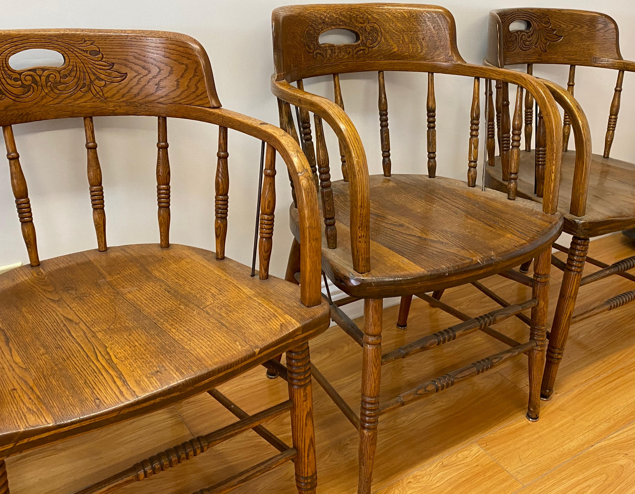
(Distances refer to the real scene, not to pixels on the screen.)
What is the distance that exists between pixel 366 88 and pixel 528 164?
1.49 feet

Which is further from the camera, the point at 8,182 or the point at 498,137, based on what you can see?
the point at 498,137

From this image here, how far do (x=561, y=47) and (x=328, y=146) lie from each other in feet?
2.20

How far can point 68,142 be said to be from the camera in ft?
3.58

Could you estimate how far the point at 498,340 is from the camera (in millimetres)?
1555

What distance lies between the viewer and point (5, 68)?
867 mm

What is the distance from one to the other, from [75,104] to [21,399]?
0.51 metres

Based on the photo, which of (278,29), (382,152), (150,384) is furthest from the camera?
(382,152)

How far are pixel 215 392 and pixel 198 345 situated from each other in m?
0.42

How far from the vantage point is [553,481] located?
1.10 metres

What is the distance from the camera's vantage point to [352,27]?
3.92ft

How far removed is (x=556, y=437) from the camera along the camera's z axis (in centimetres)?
121

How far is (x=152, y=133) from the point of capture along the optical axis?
117 centimetres

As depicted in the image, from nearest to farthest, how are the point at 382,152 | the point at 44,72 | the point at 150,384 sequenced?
1. the point at 150,384
2. the point at 44,72
3. the point at 382,152

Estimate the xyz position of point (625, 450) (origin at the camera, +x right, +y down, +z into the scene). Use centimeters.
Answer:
(63, 42, 117)

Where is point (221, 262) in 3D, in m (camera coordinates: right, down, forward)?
(-0.16, 0.03, 0.95)

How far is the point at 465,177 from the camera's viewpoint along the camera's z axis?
1.70 meters

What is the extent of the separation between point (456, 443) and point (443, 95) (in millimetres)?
896

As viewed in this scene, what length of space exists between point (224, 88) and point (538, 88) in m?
0.63

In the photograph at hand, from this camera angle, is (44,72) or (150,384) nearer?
(150,384)

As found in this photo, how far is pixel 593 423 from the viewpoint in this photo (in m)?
1.24

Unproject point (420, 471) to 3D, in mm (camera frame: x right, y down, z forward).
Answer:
(205, 447, 1131)

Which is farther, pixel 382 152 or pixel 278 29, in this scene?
pixel 382 152
